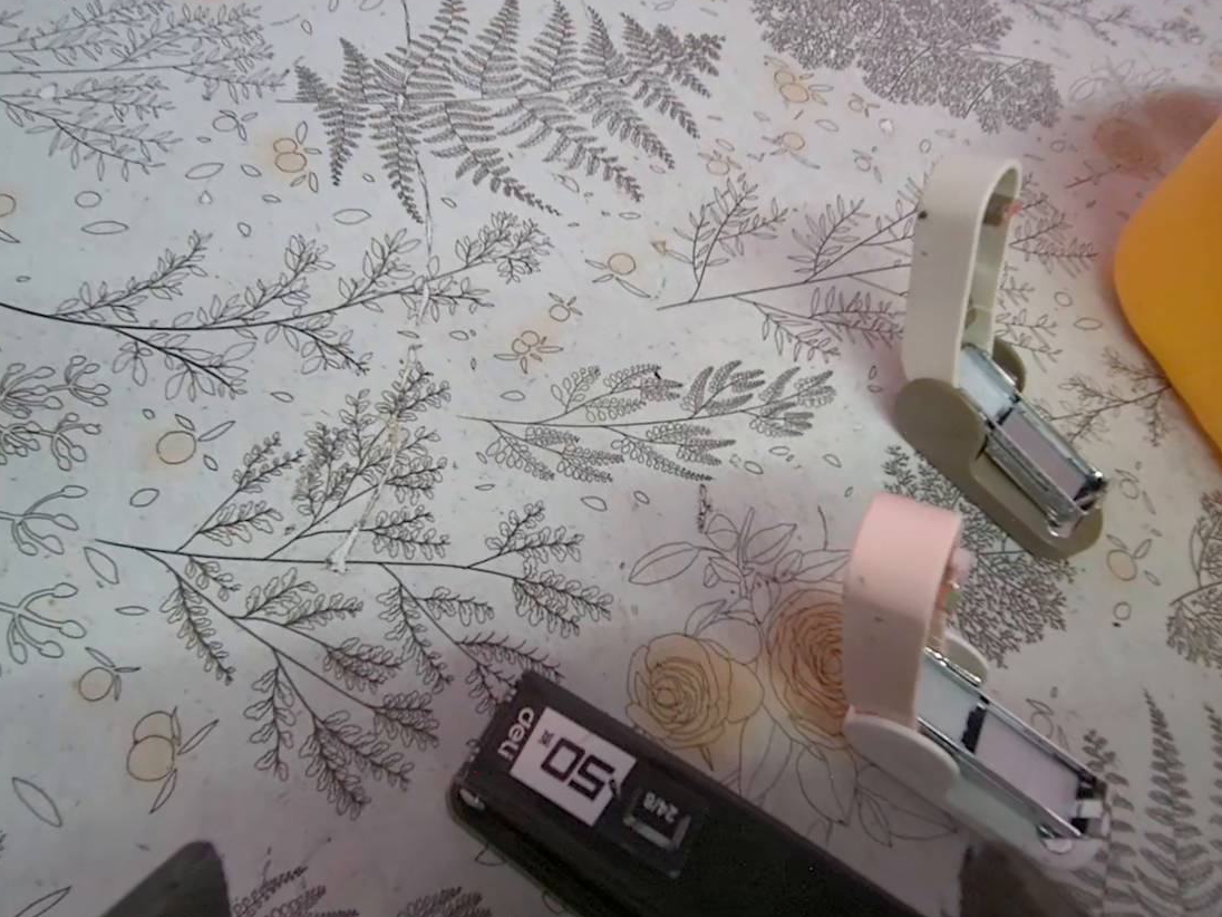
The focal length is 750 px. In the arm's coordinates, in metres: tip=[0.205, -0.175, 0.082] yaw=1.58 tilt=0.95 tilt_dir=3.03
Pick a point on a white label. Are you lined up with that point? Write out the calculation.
White label: pixel (580, 771)
Spot straight below the gripper: (535, 879)
Offset right in the picture ≈ 0.004 m
Offset up in the picture ≈ 0.016 m
Picture right, in the arm's axes = (cos(yaw), sin(yaw)) = (cos(1.58), sin(1.58)) = (-0.009, 1.000)
Picture up, in the arm's axes = (-sin(yaw), cos(yaw)) = (-1.000, -0.009)
Move = offset right × picture right + offset up × picture up = 0.004 × (-0.009, 1.000) + 0.016 × (-1.000, -0.009) = (-0.016, 0.004) m
Goal = tip + move = (0.205, -0.175) + (-0.016, 0.004) = (0.189, -0.171) m
Distance to move = √((-0.016)² + 0.004²) = 0.016 m
Lined up (within 0.02 m)? 0.016 < 0.02, so yes
